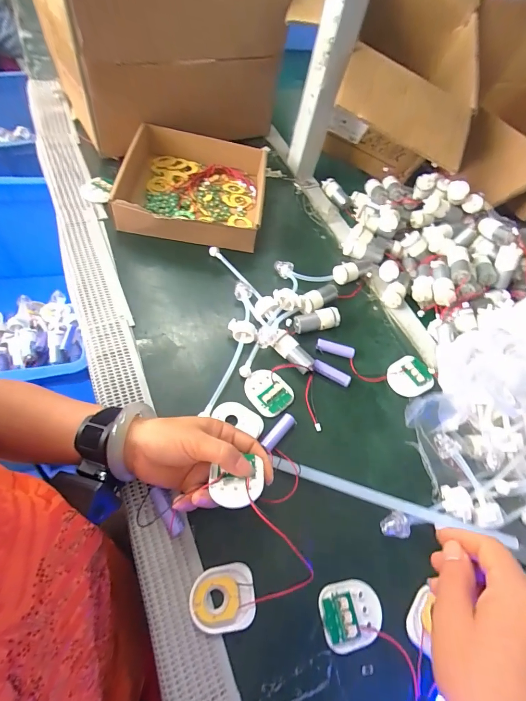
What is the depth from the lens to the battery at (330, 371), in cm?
44.9
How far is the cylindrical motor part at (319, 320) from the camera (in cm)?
48.0
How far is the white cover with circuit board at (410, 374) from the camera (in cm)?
45.9
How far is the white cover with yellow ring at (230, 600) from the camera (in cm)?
31.6
